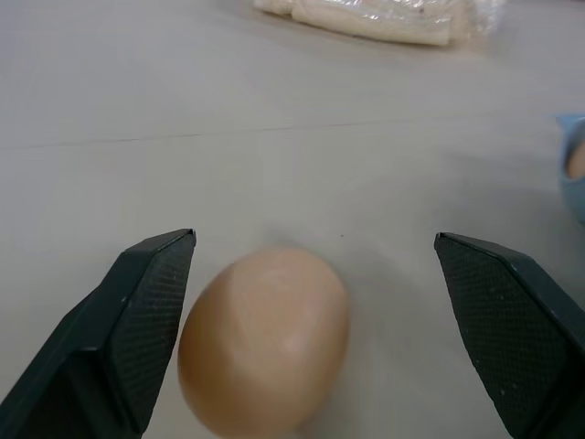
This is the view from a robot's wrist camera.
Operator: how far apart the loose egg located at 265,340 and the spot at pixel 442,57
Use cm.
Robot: roughly 28.2 cm
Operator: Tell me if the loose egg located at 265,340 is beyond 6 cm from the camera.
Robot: yes
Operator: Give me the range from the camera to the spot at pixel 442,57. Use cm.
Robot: It's about 27.9 cm away.
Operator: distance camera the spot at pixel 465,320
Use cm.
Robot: About 8.5 cm from the camera.
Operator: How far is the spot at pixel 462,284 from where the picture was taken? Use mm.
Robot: The camera is 88 mm from the spot at pixel 462,284.
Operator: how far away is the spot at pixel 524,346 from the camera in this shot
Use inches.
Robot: That's 2.6 in.
